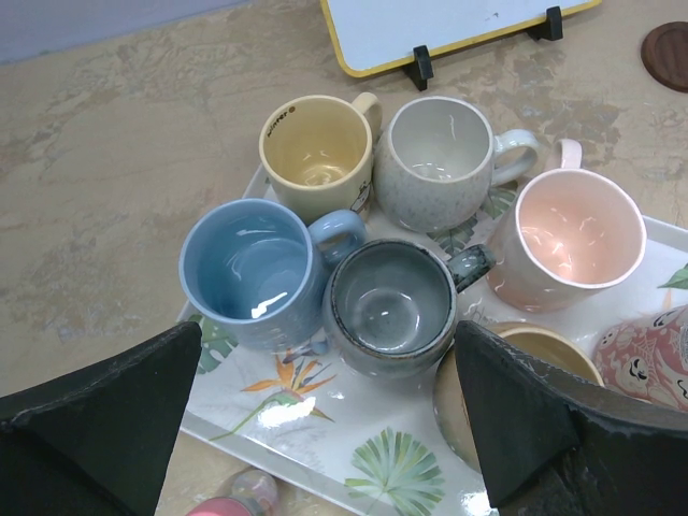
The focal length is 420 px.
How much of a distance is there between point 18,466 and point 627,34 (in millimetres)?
592

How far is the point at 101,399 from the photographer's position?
0.09 meters

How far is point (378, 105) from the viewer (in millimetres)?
341

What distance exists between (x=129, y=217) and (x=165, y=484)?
234 millimetres

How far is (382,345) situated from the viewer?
33.2cm

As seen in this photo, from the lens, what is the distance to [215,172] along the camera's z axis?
1.330 feet

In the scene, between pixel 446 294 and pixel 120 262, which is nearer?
pixel 446 294

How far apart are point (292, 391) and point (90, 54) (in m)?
0.43

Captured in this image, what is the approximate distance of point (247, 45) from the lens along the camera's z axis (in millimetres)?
457

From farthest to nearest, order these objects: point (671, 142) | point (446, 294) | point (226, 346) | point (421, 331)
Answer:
point (671, 142) > point (226, 346) > point (421, 331) > point (446, 294)

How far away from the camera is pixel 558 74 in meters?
0.43

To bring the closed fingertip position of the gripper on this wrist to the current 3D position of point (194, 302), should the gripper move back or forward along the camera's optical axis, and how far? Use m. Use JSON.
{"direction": "forward", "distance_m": 0.121}

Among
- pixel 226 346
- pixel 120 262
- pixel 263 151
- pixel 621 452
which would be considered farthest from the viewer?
pixel 120 262

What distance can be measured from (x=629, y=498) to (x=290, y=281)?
313 millimetres

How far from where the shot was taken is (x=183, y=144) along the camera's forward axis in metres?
0.42

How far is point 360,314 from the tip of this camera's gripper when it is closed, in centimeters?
19.3

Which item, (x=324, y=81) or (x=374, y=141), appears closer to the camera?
(x=374, y=141)

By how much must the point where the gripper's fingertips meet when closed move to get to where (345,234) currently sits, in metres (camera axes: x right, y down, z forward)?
(0.005, -0.044, 0.154)

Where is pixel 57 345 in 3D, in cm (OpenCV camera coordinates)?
(-25.0, 7.2, 35.4)

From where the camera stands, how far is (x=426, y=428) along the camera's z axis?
0.32 m

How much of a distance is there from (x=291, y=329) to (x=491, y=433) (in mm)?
204

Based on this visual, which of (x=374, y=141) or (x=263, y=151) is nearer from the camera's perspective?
(x=263, y=151)

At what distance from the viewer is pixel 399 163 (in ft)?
0.98

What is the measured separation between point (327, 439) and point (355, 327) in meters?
0.09

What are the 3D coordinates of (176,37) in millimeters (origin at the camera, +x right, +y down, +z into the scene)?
(-193, -251, 464)

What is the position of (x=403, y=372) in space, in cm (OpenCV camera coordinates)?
(3.5, 7.1, 27.0)

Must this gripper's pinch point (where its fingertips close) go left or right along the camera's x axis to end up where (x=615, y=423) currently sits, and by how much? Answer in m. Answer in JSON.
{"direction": "right", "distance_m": 0.048}
